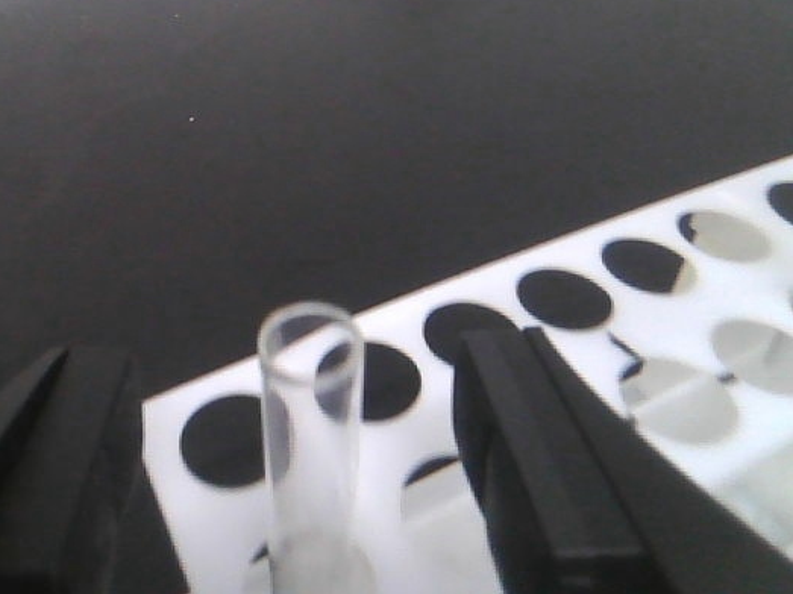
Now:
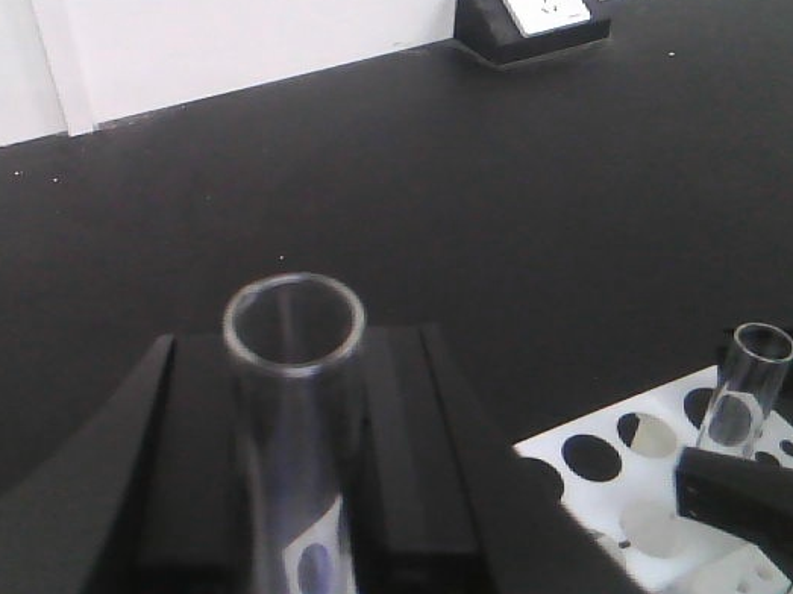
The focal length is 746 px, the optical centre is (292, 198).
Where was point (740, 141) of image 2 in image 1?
[732, 7]
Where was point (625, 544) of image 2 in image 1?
[727, 378]
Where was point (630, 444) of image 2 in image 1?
[700, 251]
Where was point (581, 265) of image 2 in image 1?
[565, 124]
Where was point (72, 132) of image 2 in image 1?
out of view
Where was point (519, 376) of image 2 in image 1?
[499, 239]
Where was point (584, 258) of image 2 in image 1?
[568, 116]
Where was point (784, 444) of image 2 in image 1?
out of view
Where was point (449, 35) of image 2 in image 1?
out of view
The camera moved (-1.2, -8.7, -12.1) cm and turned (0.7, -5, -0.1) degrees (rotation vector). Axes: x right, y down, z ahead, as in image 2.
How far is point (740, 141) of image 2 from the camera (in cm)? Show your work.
Same point in image 1: (732, 7)
Lens distortion: small
With the camera's turn undone = (732, 7) rotated by (-0.7, 5, 0.1) degrees = (824, 7)
Shift in y = 7 − 141 = -134 px
Pixels from centre = 7 − 198 = -191 px
Depth = (focal length × move down − pixels from centre × move ahead) ÷ shift = (746 × (-8.7) − (-191) × (-12.1)) ÷ (-134) = (-6490.2 − 2311.1) ÷ (-134) = -8801.3 ÷ (-134) = 65.7 cm
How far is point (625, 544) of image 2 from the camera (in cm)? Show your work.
Same point in image 1: (727, 378)
Lens distortion: small
With the camera's turn undone = (727, 378) rotated by (-0.7, 5, 0.1) degrees = (820, 399)
Shift in x = 820 − 625 = 195 px
Pixels from centre = 820 − 292 = 528 px
Depth = (focal length × move right − pixels from centre × move ahead) ÷ shift = (746 × (-1.2) − 528 × (-12.1)) ÷ 195 = (-895.2 − (-6388.8)) ÷ 195 = 5493.6 ÷ 195 = 28.2 cm
